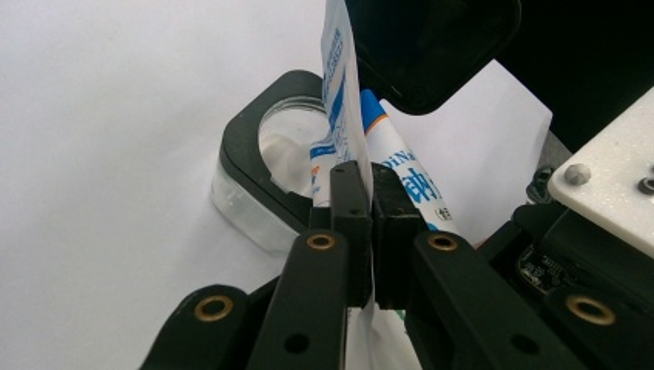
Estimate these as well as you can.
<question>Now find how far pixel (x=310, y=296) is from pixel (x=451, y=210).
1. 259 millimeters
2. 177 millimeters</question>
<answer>1. 259 millimeters</answer>
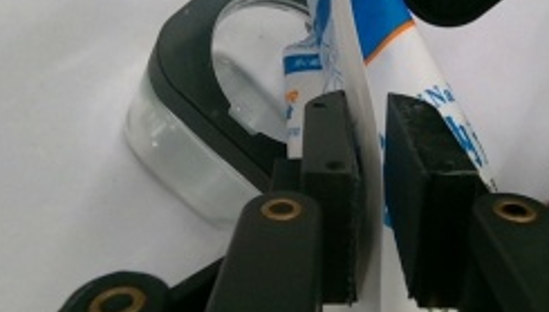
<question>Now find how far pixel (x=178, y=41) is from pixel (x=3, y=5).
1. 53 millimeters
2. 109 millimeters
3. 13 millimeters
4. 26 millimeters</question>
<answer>2. 109 millimeters</answer>
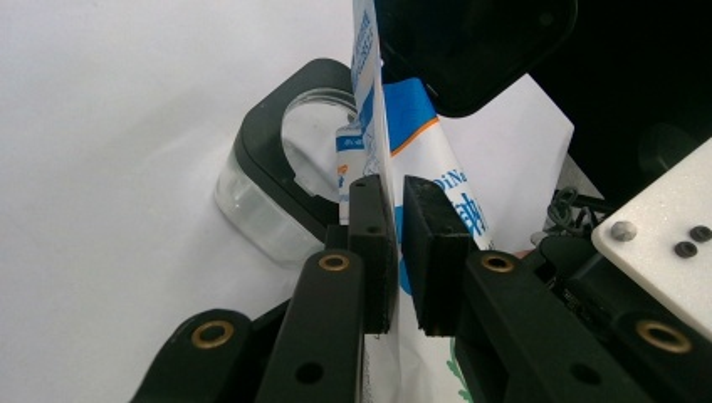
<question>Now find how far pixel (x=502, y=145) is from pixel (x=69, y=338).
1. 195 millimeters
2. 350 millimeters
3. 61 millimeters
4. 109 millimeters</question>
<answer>2. 350 millimeters</answer>
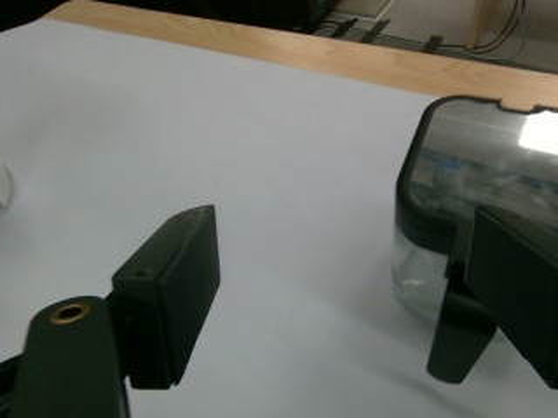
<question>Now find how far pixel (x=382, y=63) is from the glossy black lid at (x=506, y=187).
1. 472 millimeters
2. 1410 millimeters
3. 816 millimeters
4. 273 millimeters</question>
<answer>4. 273 millimeters</answer>
